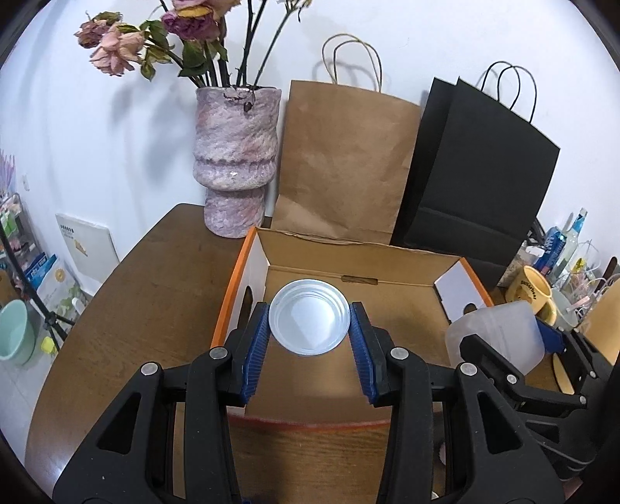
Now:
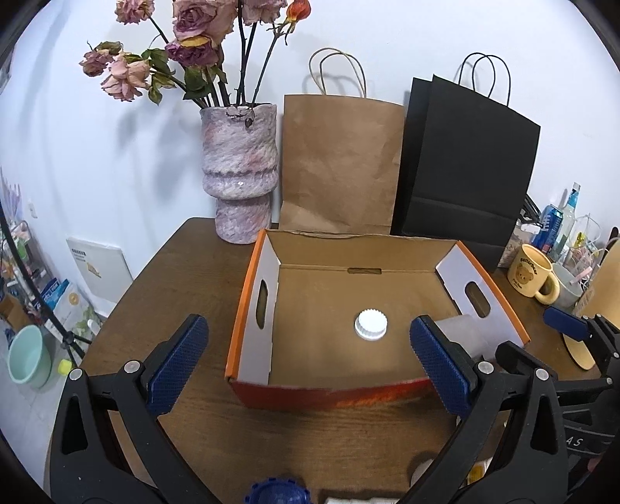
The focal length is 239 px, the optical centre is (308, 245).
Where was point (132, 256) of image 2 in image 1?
[120, 237]
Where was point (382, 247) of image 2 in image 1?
[381, 257]
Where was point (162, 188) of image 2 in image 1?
[153, 169]
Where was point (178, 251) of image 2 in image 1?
[163, 239]
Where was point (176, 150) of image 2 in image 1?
[170, 130]
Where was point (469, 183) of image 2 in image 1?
[480, 197]
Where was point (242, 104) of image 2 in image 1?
[243, 85]
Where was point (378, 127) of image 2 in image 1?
[390, 125]
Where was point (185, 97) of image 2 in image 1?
[181, 74]
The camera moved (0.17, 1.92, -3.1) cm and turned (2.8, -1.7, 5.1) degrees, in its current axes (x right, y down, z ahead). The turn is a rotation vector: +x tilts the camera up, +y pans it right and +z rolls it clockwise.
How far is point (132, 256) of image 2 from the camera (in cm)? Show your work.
Same point in image 1: (120, 237)
Lens distortion: too large to triangulate
Estimated depth: about 61.3 cm
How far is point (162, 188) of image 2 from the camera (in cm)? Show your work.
Same point in image 1: (153, 169)
Lens distortion: too large to triangulate
Estimated depth: about 48.0 cm
